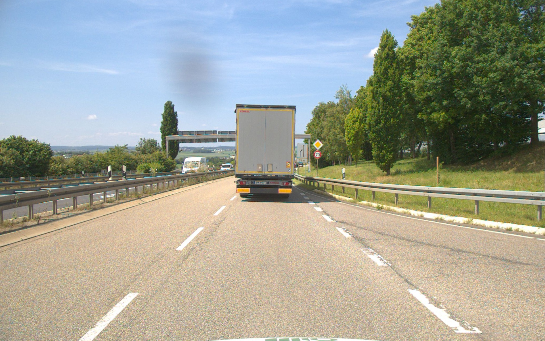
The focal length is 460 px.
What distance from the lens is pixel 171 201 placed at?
19774 millimetres

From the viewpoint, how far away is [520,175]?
2212cm

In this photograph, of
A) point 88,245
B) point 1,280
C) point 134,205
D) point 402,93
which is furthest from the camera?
point 402,93

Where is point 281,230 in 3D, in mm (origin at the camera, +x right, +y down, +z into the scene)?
(102, 1458, 11092)

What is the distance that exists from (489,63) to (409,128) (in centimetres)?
1242

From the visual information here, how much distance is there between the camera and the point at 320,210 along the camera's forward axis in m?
16.4

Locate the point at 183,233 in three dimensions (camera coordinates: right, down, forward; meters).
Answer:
(-2.12, 1.43, 10.42)

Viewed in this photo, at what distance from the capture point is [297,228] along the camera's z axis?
457 inches

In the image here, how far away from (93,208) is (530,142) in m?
27.4

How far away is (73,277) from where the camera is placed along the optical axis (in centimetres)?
634

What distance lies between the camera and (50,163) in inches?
2414

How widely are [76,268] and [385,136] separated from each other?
2803 cm

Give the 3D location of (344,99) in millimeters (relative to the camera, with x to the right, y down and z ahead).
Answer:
(9396, -9072, 63821)

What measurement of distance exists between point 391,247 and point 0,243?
7.41 meters

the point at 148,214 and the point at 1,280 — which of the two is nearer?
the point at 1,280

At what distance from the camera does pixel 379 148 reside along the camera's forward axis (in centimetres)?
3300

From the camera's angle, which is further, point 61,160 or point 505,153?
point 61,160

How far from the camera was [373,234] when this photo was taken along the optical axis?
1075cm

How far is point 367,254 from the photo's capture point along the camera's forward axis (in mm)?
8349

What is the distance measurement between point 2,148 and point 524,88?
179 feet

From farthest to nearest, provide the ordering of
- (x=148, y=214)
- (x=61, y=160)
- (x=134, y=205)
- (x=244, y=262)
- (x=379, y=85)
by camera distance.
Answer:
(x=61, y=160) > (x=379, y=85) > (x=134, y=205) > (x=148, y=214) > (x=244, y=262)

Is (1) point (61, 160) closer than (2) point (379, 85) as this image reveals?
No

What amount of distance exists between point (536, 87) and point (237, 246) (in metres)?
21.6
